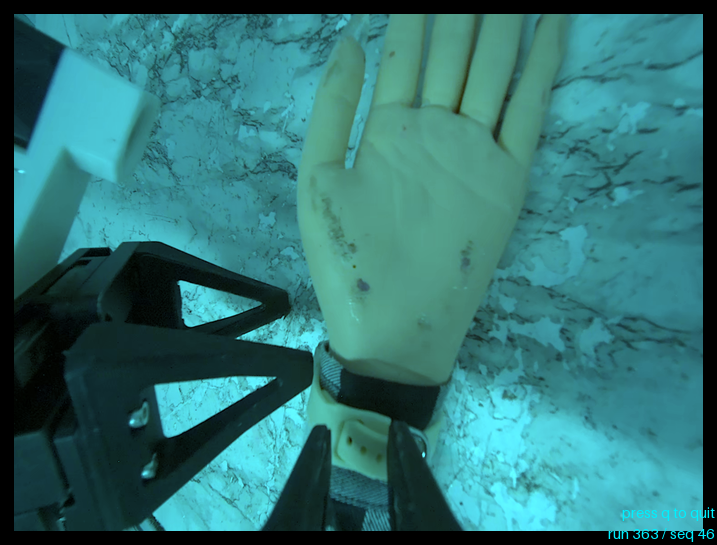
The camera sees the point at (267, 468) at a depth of 20.4cm.
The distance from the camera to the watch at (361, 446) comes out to 10.4cm.
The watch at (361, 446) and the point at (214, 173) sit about 20.1cm from each other.
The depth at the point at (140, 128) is 8.6cm.
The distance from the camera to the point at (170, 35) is 24.4cm.
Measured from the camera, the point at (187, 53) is 23.3cm away.
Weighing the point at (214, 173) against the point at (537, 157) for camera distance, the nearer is the point at (537, 157).
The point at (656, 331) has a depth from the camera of 10.9cm.
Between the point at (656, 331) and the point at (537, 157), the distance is 7.1cm.
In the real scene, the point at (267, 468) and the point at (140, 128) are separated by 20.0cm, point to point.
